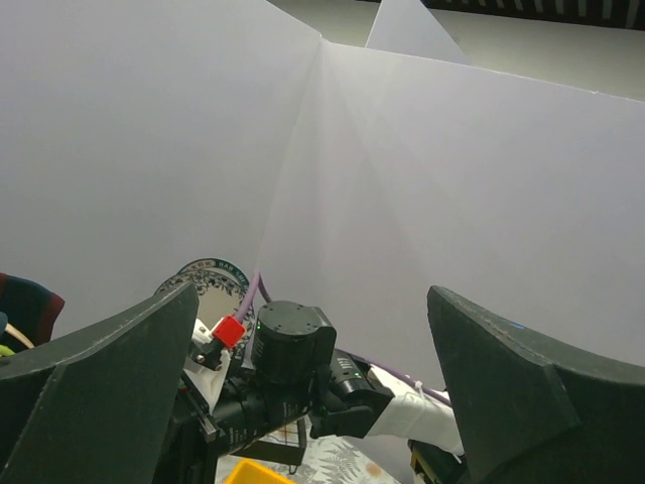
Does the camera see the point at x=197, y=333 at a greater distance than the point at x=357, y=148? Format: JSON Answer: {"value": false}
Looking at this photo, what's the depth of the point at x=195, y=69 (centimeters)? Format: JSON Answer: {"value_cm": 84.0}
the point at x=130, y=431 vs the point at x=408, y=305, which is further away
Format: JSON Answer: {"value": "point at x=408, y=305"}
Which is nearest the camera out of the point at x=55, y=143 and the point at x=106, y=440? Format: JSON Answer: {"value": "point at x=106, y=440"}
